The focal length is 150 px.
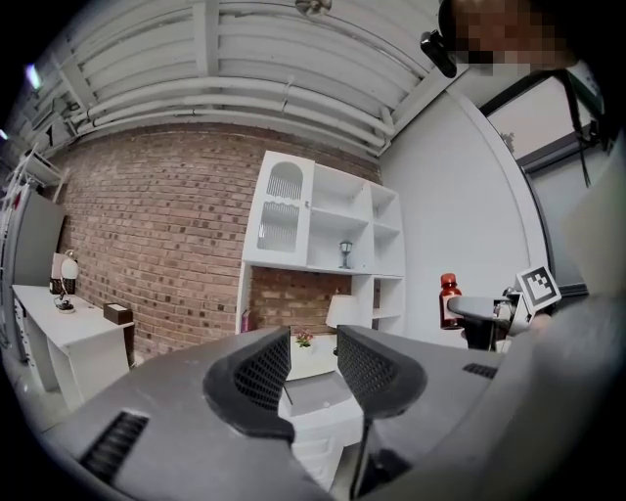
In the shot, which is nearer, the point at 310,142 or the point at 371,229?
the point at 371,229

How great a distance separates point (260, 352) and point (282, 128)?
1.680 m

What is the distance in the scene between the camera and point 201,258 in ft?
2.683

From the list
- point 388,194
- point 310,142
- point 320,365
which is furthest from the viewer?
point 310,142

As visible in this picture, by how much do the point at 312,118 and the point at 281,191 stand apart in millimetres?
854

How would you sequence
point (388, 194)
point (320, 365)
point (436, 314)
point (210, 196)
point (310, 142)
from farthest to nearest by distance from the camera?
point (310, 142) → point (388, 194) → point (210, 196) → point (436, 314) → point (320, 365)

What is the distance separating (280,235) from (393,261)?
81.9 centimetres

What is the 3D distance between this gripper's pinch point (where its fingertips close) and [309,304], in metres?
0.946

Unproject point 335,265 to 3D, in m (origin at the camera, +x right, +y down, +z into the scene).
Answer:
(0.150, 0.110, 1.023)

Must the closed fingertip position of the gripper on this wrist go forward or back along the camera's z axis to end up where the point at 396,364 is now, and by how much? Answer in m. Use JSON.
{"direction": "back", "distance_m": 0.058}

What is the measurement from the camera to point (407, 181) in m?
1.150

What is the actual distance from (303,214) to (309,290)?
0.537 metres

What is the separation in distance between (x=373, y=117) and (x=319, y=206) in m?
0.934

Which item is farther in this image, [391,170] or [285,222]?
[391,170]

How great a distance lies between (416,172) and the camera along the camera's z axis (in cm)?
105.3

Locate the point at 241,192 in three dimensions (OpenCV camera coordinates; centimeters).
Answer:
(-53.7, -42.4, 97.2)

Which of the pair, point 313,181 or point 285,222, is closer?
point 285,222

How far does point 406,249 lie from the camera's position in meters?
1.113

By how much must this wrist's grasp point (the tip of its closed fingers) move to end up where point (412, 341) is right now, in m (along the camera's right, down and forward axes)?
(0.049, 0.001, -0.041)

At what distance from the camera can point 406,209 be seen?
115.2 centimetres

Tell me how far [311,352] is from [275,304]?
0.377 meters

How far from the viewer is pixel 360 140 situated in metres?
1.285

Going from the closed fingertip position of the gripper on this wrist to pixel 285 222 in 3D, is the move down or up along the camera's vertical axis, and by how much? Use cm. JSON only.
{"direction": "up", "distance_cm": 19.1}

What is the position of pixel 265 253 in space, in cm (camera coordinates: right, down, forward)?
(-22.5, 1.8, 65.6)

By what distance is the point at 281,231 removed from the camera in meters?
0.704

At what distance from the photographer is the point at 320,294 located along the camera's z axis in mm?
1034

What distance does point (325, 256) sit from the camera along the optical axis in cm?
101.0
